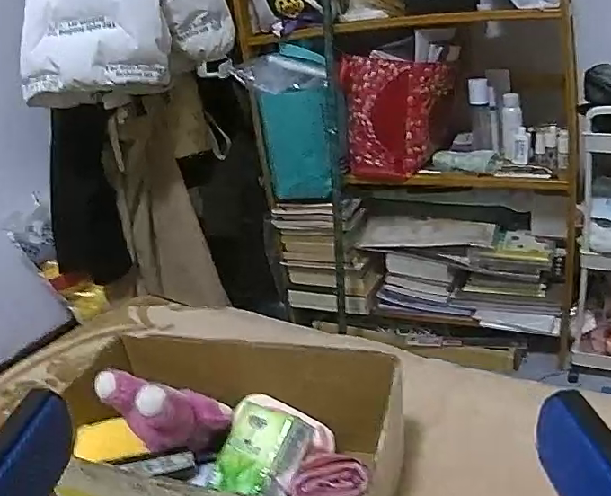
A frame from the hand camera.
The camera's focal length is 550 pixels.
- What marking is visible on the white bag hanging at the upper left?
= Lines of dark printed text.
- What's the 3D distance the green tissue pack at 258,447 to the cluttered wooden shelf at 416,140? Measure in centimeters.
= 86.2
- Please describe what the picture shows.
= The picture shows an open cardboard box holding a pink plush toy and other small items on a beige surface, with a cluttered shelf and hanging garments behind it.
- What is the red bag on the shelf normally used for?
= It is normally used for carrying items such as gifts or shopping.
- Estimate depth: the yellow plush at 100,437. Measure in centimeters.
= 37.5
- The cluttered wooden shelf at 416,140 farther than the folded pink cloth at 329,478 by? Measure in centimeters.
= 80.5
